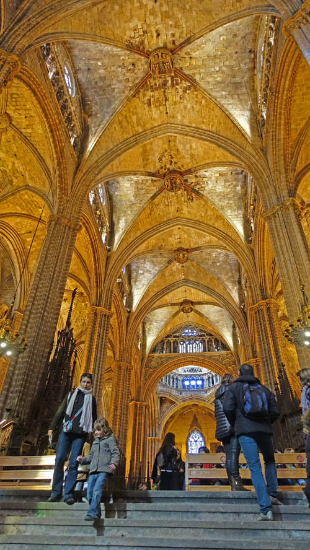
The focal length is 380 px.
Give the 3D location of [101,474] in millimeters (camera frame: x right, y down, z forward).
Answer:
(-571, 2130, 4035)

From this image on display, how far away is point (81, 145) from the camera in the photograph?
15.3 meters

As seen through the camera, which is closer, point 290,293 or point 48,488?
point 48,488

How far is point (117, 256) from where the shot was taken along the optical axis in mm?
19078

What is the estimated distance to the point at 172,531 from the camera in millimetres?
3398

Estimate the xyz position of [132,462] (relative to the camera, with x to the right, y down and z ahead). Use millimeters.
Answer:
(-1372, 11370, 22969)

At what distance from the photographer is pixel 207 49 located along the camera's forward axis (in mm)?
13836

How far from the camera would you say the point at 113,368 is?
21750 mm

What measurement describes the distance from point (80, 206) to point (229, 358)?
1849 cm

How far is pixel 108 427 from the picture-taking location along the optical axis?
451 cm

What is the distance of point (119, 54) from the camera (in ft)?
45.8

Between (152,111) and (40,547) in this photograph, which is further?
(152,111)

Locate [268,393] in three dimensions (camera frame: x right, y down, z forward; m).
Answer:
(1.19, 1.24, 3.97)

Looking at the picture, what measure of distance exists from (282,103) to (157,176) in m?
7.35

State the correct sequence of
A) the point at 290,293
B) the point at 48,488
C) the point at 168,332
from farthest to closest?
1. the point at 168,332
2. the point at 290,293
3. the point at 48,488

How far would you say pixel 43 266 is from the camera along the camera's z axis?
11.7 meters

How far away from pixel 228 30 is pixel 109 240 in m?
10.5

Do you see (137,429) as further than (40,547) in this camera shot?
Yes

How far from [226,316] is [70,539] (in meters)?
25.2

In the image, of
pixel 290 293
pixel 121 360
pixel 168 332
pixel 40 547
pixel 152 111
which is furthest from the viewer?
pixel 168 332

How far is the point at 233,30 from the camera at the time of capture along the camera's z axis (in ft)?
43.3

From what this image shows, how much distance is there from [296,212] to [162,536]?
9.95 meters

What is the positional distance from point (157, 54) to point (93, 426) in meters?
13.1
